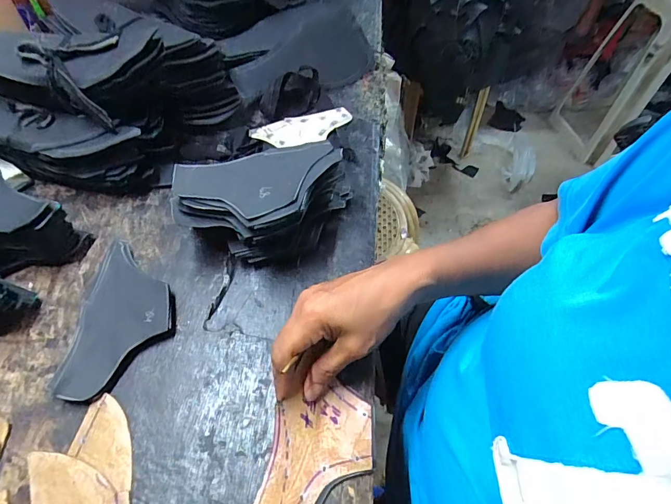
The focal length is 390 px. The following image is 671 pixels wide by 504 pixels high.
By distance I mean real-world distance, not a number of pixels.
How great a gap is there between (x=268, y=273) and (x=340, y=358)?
0.448 feet

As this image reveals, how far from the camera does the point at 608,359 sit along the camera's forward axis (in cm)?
20.0

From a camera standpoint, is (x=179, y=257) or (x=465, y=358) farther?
(x=179, y=257)

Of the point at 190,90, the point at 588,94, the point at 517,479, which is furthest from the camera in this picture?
the point at 588,94

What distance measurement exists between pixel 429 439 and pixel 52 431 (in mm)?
300

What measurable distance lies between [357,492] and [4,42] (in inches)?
21.48

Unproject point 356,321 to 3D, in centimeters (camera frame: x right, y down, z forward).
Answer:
(1.5, 5.1, 28.7)

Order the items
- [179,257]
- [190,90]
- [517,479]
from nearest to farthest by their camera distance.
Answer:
1. [517,479]
2. [179,257]
3. [190,90]

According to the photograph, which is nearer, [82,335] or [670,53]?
[82,335]

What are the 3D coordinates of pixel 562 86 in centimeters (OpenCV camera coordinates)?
(96.1, -70.1, 165.4)

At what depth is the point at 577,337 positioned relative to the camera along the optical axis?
0.703 feet

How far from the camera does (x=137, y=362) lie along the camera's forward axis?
342mm

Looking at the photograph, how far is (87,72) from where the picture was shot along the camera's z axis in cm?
39.7

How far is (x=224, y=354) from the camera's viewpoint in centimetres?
34.6

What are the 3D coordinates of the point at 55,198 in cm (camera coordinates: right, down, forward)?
(-33.2, -6.4, 46.3)

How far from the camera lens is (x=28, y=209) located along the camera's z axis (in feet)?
1.19

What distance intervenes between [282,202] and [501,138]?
1531 mm

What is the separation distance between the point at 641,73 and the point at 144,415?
5.385 ft

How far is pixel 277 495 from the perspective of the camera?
0.28 meters

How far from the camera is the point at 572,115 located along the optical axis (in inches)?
64.03

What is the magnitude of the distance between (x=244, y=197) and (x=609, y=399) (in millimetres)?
298

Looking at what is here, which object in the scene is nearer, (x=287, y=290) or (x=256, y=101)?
(x=287, y=290)

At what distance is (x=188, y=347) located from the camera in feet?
1.15
